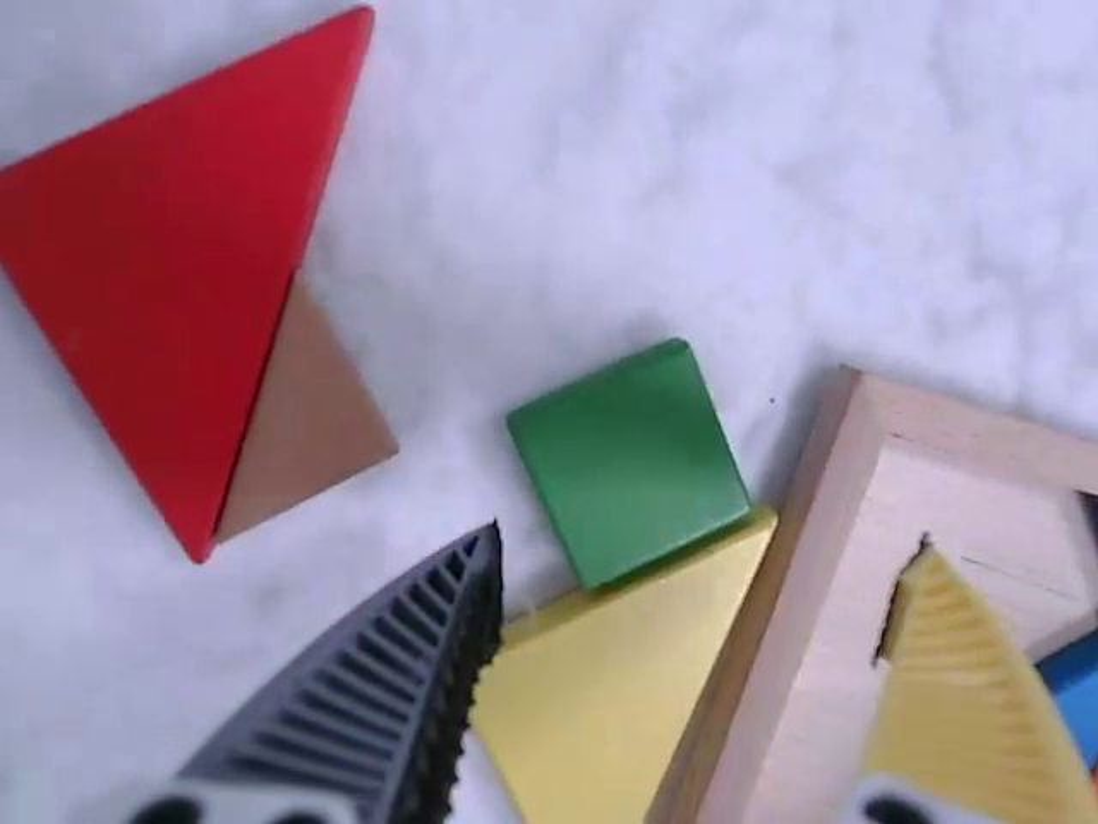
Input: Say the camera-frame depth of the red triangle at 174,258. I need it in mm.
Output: 119 mm.
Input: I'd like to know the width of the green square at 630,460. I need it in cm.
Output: 3.4 cm.
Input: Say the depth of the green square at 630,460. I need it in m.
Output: 0.137 m.
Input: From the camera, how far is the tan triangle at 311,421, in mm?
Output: 128 mm.
